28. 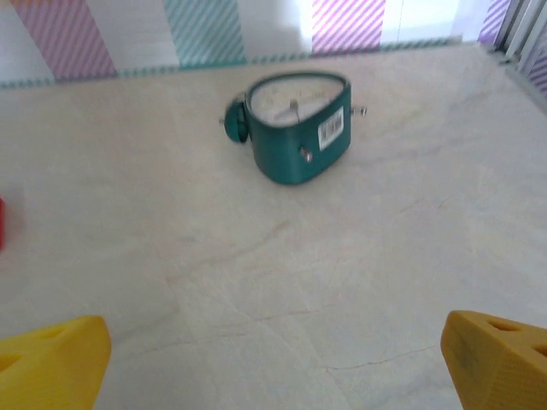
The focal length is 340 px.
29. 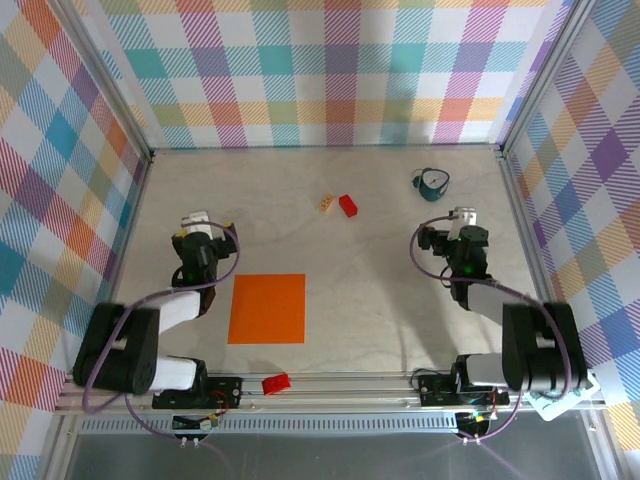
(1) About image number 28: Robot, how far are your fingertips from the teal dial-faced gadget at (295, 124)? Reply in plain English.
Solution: approx 6.6 inches
